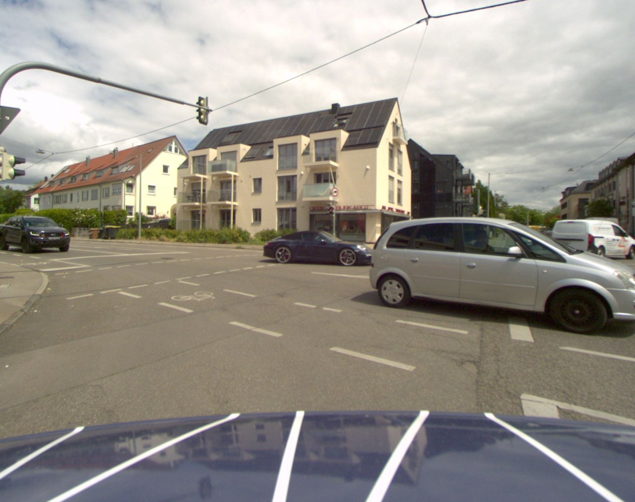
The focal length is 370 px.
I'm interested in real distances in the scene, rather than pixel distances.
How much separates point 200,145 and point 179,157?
12.8 meters

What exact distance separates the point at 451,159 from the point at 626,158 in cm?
2583

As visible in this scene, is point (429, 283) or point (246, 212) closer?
point (429, 283)

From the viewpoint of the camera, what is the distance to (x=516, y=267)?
548 cm

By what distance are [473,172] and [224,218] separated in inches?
1272

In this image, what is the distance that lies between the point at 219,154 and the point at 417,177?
23.2 m

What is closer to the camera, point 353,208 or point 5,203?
point 353,208

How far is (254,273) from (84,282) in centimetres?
486

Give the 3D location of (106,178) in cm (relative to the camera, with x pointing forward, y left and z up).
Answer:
(5110, 3066, 1047)

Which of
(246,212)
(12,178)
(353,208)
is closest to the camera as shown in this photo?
(12,178)

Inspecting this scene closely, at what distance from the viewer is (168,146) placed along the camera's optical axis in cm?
4891

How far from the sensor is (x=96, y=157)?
212ft

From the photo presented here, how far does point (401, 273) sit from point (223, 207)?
2984 centimetres

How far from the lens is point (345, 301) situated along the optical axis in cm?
710

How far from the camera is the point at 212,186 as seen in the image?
35228mm

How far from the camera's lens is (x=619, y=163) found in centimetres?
5677

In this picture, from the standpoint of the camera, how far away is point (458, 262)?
5.82 metres

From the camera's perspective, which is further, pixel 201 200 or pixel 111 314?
pixel 201 200

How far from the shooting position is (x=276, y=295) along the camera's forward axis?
28.0 feet

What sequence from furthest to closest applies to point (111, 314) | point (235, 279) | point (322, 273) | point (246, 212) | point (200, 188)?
point (200, 188)
point (246, 212)
point (322, 273)
point (235, 279)
point (111, 314)

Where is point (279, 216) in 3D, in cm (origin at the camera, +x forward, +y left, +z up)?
(3203, 346, 308)

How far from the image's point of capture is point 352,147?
28769 millimetres

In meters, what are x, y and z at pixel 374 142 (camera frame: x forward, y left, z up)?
(28.05, -4.29, 8.34)
